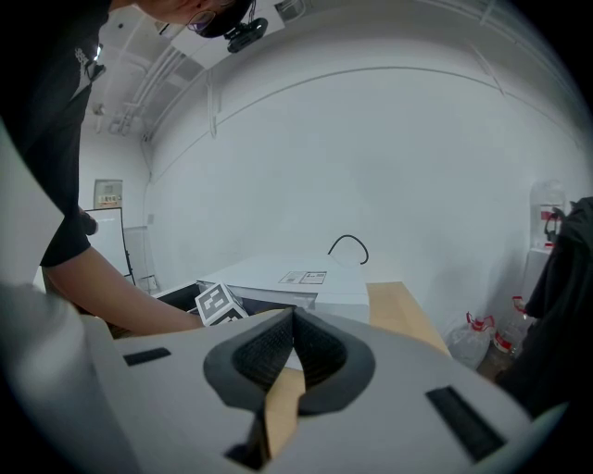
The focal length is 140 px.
**Question:** Estimate how far from the lens pixel (385, 240) is. Roughly is fine. Write numbers in words.
**Answer:** Sixty-seven centimetres.

**Question:** Identify whichever of pixel (294, 222) and pixel (351, 166) lies farther from the camera.
**Answer:** Pixel (294, 222).

**Question:** Say the depth of pixel (185, 307). Roughly is fine. Write numbers in words.
**Answer:** Twenty-eight centimetres.

**Question:** How far is pixel (225, 179) from where the picture was taken? Roughly is fine. Write numbers in words.
**Answer:** Ninety-three centimetres.

**Question:** Please determine how far apart pixel (294, 222) and pixel (358, 138) are. Roughly is fine. Write numbers in words.
**Answer:** Sixty centimetres.

**Question:** Depth to pixel (198, 191), please. Roughly is fine. Write numbers in words.
**Answer:** One hundred five centimetres.

**Question:** How long would a straight line from pixel (198, 191) to pixel (185, 307) be? Roughly is fine. Write numbers in words.
**Answer:** One hundred twelve centimetres.

